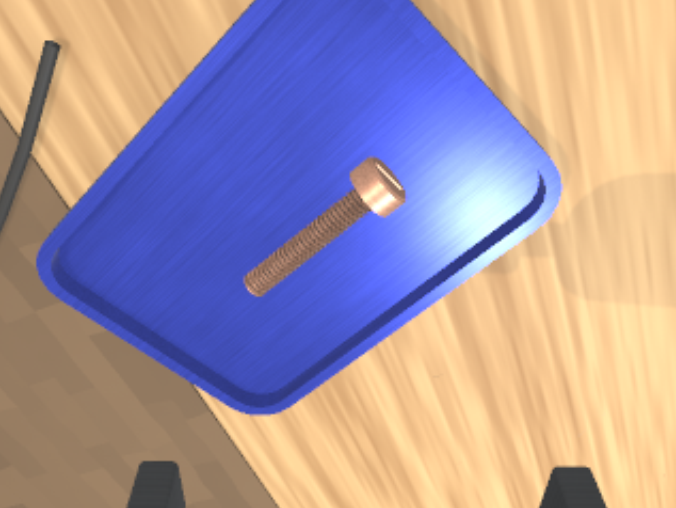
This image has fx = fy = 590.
Along the camera's viewing axis, the spot at pixel (431, 67) is 182 mm out.
Along the camera's viewing axis, the tray near (284, 165) is 200 mm out.
Along the camera's viewing axis, the bolt near (331, 223) is 198 mm out.
Along the camera's viewing axis, the spot at pixel (357, 71) is 182 mm out.
